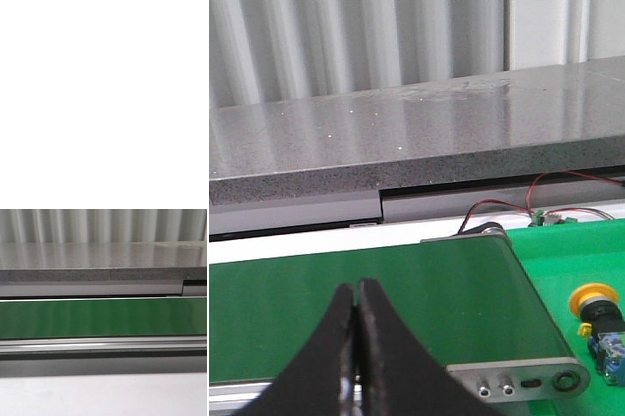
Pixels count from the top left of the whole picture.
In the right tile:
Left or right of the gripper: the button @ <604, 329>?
Right
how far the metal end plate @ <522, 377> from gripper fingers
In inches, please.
7.1 in
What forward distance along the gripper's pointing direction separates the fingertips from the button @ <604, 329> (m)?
0.170 m
